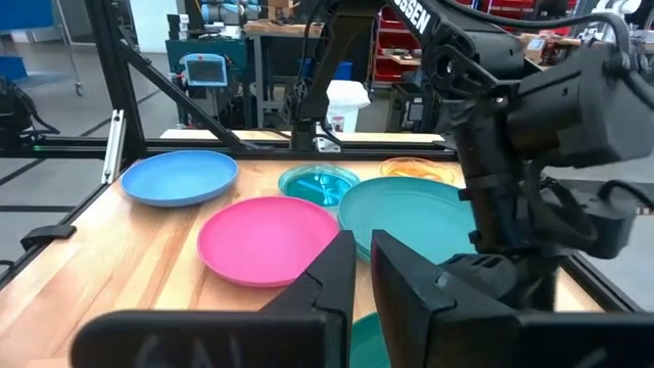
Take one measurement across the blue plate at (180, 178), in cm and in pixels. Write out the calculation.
True span ≈ 18.7 cm
Edge pixels: (122, 185), (236, 172)
Span in the image = sqrt((236 - 122)^2 + (185 - 172)^2) = 115 px
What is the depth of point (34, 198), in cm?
205.4
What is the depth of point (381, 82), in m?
3.719
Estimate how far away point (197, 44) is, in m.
2.384
